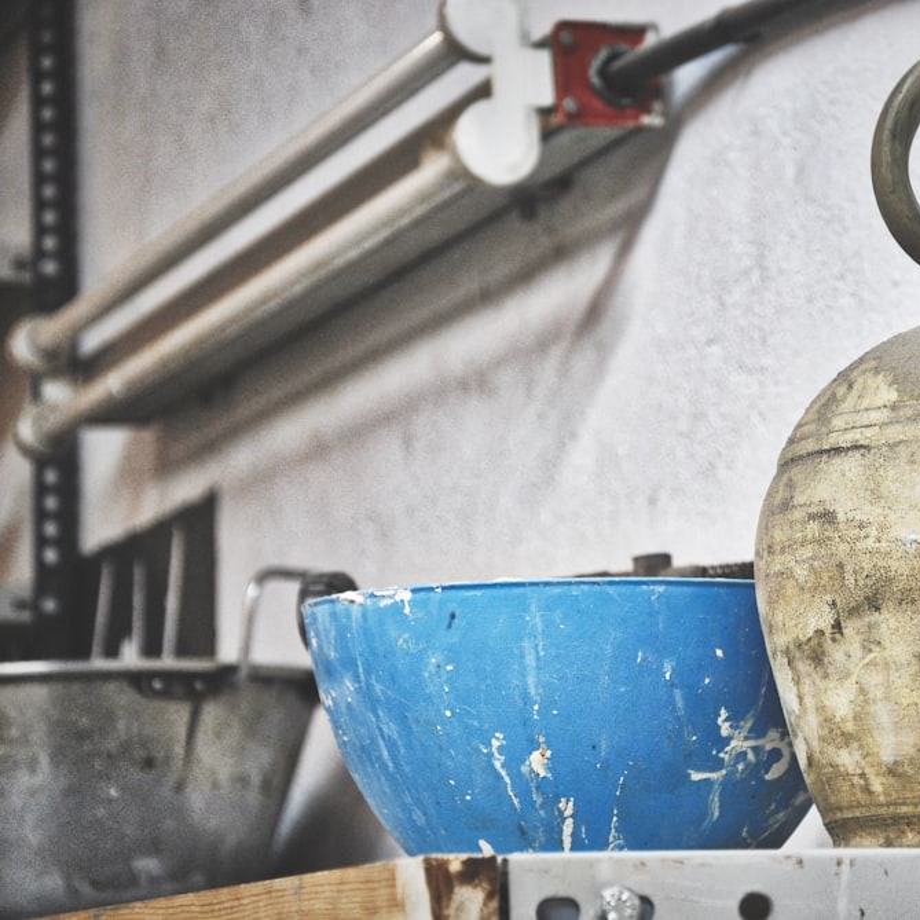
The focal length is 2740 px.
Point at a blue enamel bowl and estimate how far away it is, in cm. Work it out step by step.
Pixel: (561, 714)
Edge pixels: (318, 681), (788, 739)
Size in pixels = √((788 - 318)² + (739 - 681)²) = 474 px
Actual size ≈ 22.3 cm
Distance from the camera = focal length · actual size / size in pixels = 2740 · 22.3 / 474 = 128.9 cm
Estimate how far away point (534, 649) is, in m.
1.274
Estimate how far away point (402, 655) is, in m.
1.282
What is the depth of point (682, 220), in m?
1.832
